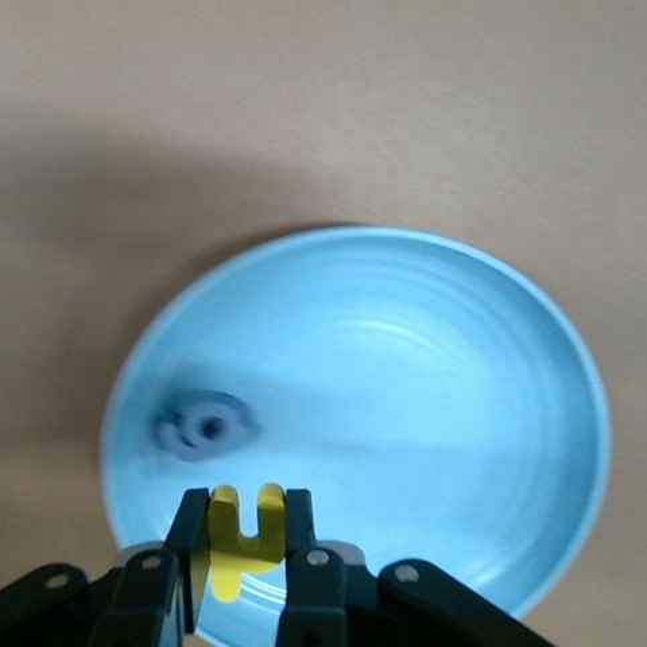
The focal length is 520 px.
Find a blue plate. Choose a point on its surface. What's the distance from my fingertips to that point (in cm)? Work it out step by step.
Where the fingertips would meet: at (247, 515), depth ≈ 16.4 cm
Blue plate: at (401, 378), depth ≈ 21.6 cm
Forward = object depth - fingertip depth = 21.6 - 16.4 = 5.2 cm
Right of the fingertips ≈ 6.0 cm
Down from the fingertips ≈ -3.8 cm
Straight-line distance = √(forward² + right² + down²) = √(5.2² + 6.0² + (-3.8)²) = 8.8 cm
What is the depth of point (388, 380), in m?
0.22
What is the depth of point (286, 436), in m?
0.22
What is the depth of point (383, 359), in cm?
21.4
